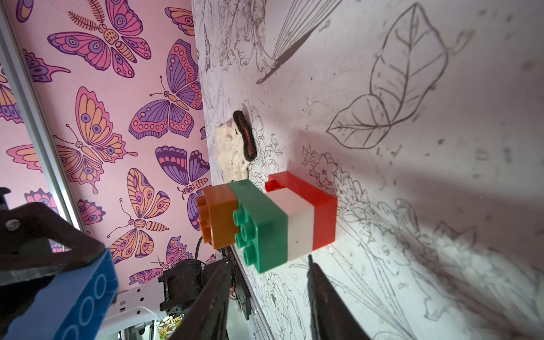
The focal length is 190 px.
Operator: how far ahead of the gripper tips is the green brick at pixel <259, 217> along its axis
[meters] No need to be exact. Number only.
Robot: 0.02
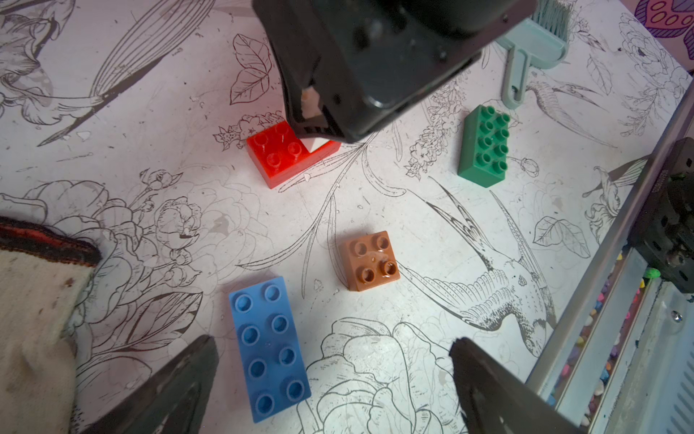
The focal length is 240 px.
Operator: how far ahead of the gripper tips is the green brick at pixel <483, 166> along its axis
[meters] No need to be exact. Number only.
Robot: 0.14
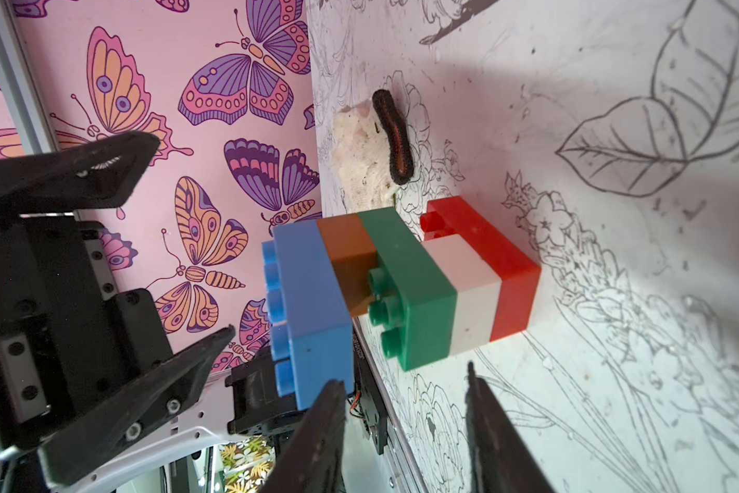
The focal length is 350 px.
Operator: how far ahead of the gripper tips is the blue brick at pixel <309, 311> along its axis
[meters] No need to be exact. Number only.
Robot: 0.02
